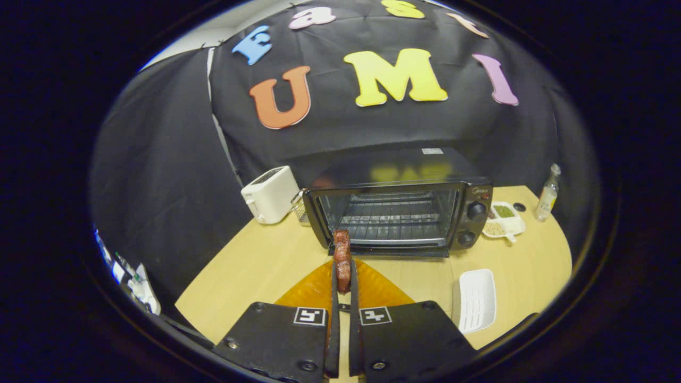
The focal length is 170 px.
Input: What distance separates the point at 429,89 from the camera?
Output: Approx. 46cm
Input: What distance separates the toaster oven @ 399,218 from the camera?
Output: Approx. 41cm
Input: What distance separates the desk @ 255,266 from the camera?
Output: Approx. 38cm
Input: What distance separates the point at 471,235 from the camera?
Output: Approx. 25cm
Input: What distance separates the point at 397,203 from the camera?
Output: Approx. 46cm
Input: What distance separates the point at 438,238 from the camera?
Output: Approx. 31cm
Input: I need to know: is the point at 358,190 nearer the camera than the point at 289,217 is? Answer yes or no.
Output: Yes
